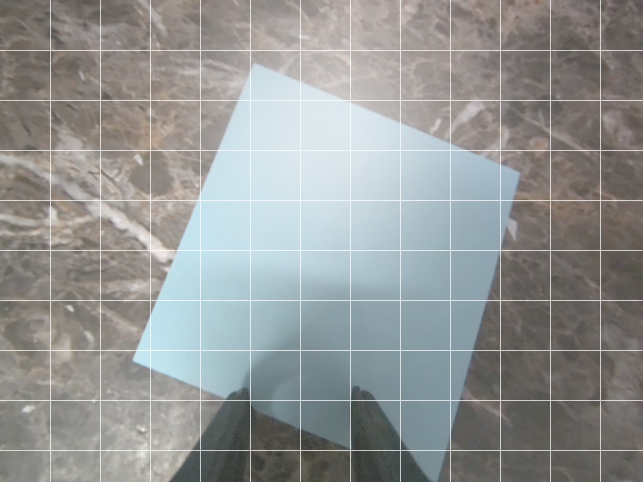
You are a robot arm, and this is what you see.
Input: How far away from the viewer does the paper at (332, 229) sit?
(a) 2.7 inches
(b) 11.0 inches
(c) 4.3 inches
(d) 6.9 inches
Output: c
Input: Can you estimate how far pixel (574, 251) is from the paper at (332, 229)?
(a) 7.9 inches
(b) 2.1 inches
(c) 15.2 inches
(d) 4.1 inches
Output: d
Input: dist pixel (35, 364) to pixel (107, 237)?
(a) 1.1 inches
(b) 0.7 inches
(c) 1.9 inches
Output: c
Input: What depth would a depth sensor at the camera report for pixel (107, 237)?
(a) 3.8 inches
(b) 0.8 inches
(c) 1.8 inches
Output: a
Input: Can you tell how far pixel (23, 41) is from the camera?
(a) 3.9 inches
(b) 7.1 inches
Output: a
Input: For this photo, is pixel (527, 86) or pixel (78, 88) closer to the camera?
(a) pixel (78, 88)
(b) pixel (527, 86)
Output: a
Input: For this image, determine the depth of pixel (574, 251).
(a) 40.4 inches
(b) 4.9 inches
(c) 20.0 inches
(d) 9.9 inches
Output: b
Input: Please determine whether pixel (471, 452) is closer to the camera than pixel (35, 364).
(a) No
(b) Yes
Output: a
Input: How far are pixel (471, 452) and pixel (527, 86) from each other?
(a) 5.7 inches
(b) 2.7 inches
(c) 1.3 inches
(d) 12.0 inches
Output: a
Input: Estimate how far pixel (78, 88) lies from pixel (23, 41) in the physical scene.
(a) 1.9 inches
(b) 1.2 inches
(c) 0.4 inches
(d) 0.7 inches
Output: b
